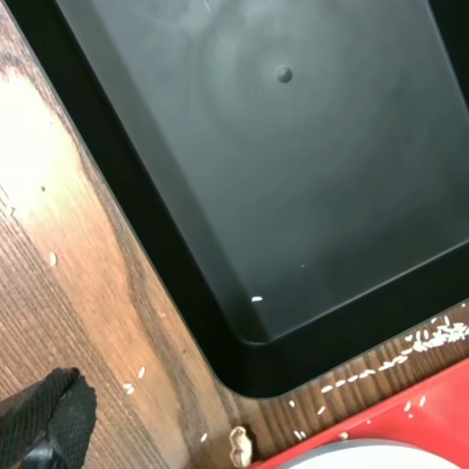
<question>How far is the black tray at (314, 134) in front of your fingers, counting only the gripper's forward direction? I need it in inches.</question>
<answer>6.0 in</answer>
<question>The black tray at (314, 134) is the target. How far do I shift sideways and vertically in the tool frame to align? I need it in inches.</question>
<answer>0.3 in right / 0.9 in up</answer>
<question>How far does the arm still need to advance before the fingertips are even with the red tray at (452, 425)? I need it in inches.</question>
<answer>4.5 in</answer>
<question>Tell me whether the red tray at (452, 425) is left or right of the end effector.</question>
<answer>right</answer>
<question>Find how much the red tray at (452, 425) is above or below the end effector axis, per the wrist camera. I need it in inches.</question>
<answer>5.7 in down</answer>
